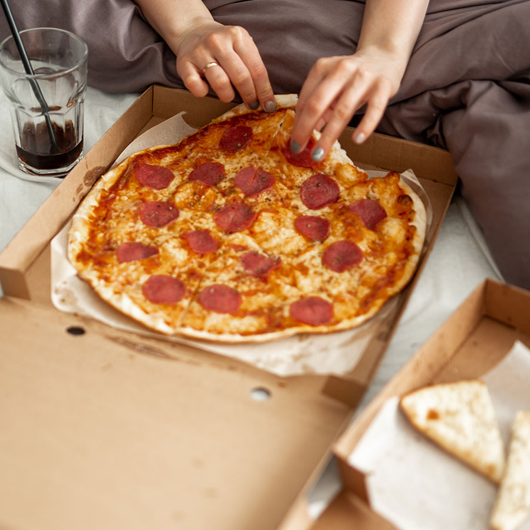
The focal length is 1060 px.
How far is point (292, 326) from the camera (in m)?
0.875
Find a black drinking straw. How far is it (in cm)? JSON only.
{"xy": [17, 38], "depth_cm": 99.8}
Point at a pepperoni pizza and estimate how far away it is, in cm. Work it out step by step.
Pixel: (246, 234)
Endpoints: (70, 234), (424, 234)
Span in pixels = 424 − 70 = 354 px
True span ≈ 32.1 cm
Depth = focal length × true span / span in pixels = 1060 × 32.1 / 354 = 96.1 cm
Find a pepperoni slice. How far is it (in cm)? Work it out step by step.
Pixel: (220, 299)
Endpoints: (199, 295), (240, 302)
Span in pixels = √((240 − 199)² + (302 − 295)²) = 42 px
True span ≈ 3.5 cm
Depth = focal length × true span / span in pixels = 1060 × 3.5 / 42 = 88.3 cm
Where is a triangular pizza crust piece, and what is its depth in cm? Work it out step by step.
Pixel: (459, 423)
Endpoints: (420, 388), (503, 461)
Span in pixels = √((503 − 420)² + (461 − 388)²) = 111 px
True span ≈ 8.4 cm
Depth = focal length × true span / span in pixels = 1060 × 8.4 / 111 = 80.2 cm
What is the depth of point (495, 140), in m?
0.956
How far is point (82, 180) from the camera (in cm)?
99.8
